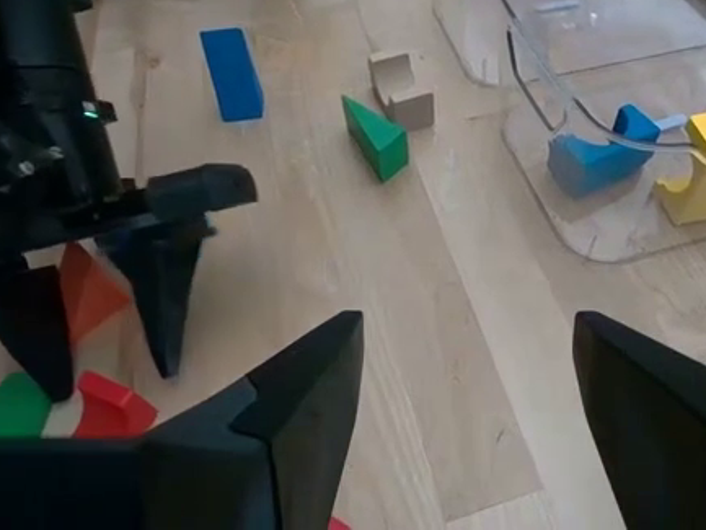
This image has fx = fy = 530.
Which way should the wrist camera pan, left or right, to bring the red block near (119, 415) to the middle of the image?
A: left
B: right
A: left
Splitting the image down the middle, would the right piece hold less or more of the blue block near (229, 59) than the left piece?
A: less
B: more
A: less
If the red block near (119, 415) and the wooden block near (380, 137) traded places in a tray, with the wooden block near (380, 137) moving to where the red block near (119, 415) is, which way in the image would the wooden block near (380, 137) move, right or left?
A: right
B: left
B: left
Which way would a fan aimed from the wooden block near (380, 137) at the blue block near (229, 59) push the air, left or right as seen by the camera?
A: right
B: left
B: left
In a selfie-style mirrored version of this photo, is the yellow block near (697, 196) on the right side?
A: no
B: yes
A: no
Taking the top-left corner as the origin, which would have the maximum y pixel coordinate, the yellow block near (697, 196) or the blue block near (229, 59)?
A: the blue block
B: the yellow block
B: the yellow block
